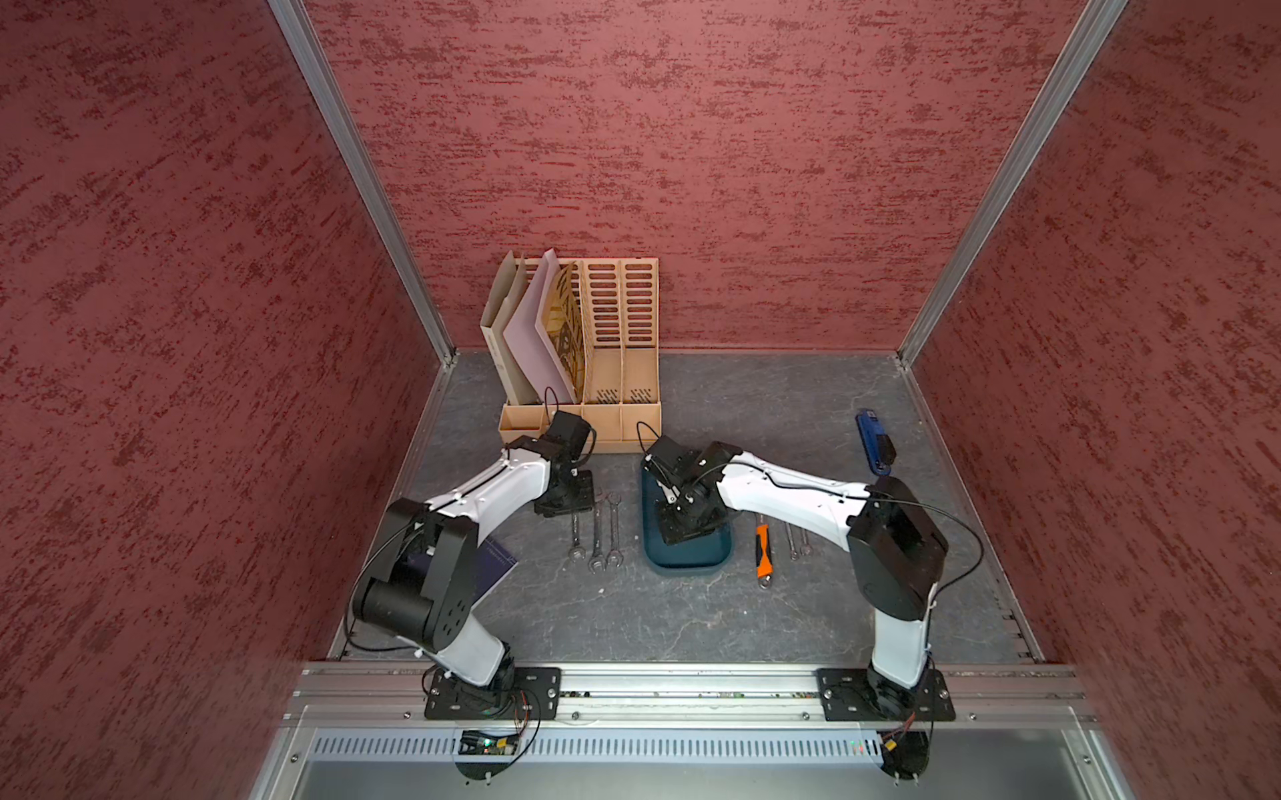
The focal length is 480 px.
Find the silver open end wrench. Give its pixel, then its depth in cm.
(615, 555), 89.7 cm
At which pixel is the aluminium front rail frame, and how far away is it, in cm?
(610, 715), 74.6 cm
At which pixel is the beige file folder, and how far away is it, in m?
(516, 387), 0.966 m
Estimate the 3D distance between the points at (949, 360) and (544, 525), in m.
0.971
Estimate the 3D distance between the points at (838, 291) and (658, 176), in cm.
50.3
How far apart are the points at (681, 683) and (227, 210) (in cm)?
93.1
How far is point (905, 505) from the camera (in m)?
0.503
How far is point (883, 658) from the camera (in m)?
0.633
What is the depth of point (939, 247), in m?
1.037
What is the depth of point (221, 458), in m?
0.624
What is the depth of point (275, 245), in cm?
71.0
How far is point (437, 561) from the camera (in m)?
0.455
